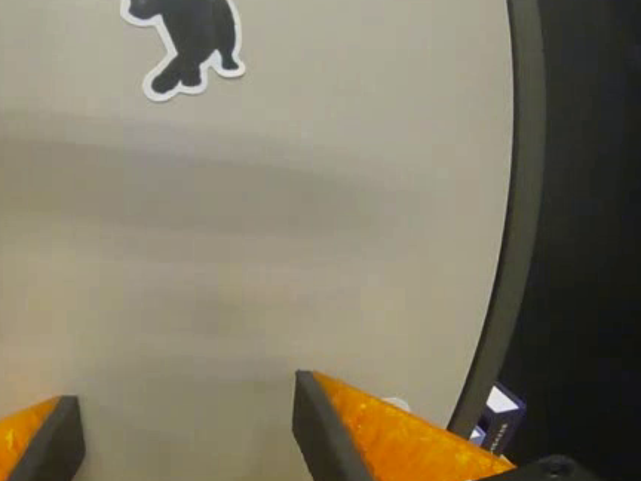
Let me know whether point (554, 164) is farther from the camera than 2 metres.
No.
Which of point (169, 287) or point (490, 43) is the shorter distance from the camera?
Point (169, 287).
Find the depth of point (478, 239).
0.188 metres.
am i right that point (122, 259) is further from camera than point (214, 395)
No.
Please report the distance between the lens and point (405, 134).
0.161 metres.
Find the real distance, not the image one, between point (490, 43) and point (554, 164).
0.744 metres.
